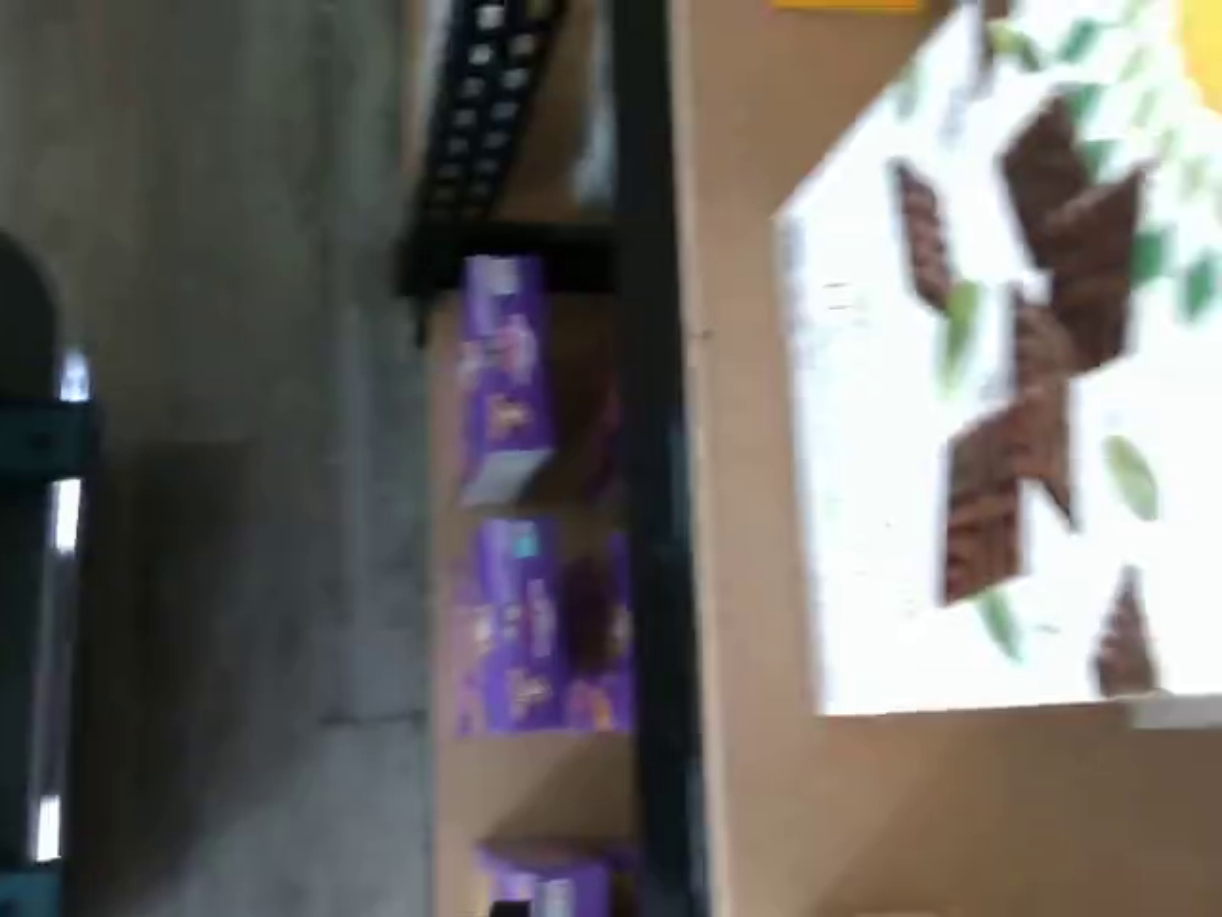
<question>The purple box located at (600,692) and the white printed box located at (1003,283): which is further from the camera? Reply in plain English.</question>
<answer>The purple box sits farther back.</answer>
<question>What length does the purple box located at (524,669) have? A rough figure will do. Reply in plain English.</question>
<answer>My estimate is 0.13 meters.</answer>
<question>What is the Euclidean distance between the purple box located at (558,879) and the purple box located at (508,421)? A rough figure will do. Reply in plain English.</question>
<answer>They're about 0.29 meters apart.</answer>
